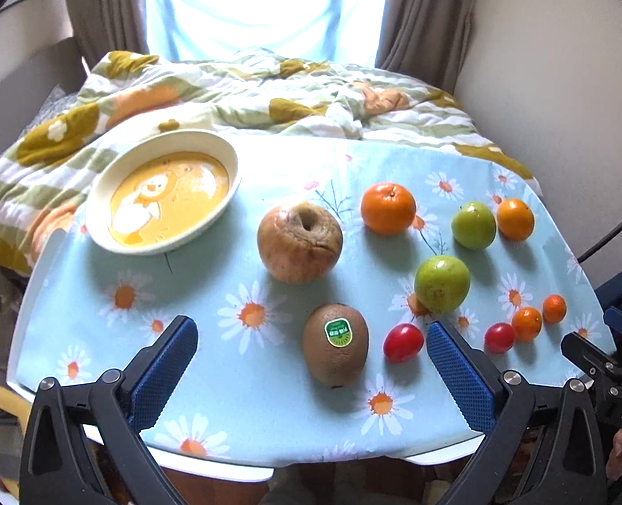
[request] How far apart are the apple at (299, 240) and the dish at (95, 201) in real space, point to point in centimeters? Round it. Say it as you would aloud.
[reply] Twenty-six centimetres
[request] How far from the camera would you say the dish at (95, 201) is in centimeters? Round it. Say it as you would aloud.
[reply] Twenty-four centimetres
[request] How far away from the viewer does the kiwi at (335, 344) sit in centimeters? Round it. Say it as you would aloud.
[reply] Eighteen centimetres
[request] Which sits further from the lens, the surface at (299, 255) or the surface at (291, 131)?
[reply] The surface at (291, 131)
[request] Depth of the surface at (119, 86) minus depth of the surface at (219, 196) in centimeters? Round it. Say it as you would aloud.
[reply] Forty centimetres
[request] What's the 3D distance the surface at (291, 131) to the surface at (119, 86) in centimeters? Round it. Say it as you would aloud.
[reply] Seventy-eight centimetres
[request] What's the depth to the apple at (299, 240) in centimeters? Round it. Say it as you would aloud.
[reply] Twenty centimetres
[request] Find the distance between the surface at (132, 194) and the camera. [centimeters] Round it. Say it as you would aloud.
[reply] Twenty-eight centimetres
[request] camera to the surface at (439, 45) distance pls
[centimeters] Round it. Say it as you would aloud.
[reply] Ninety-nine centimetres
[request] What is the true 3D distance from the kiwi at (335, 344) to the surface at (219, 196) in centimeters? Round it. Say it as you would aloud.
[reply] Twenty centimetres
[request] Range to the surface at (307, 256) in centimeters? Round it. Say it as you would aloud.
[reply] Twenty centimetres
